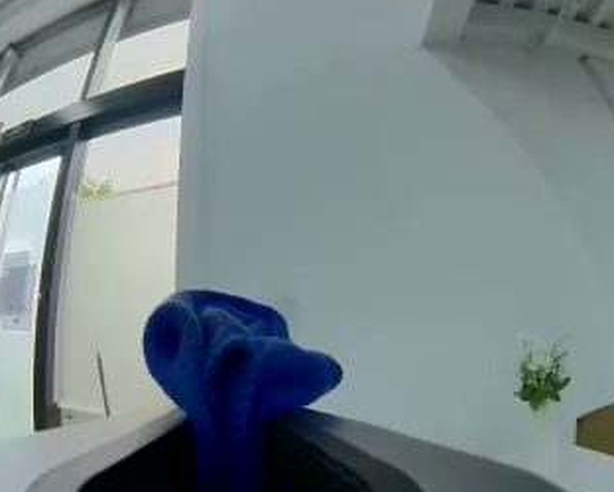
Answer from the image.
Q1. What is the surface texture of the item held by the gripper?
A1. Fuzzy and soft-looking

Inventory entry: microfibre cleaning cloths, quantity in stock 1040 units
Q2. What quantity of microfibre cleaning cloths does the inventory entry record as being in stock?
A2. 1040 units

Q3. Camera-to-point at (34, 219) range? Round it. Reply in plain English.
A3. That's 1.4m.

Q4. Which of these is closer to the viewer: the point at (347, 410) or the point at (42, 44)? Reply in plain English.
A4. The point at (347, 410), by the look of it.

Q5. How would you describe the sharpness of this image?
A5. The image is somewhat soft, with limited fine detail.

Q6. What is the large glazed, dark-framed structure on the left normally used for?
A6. Letting in daylight

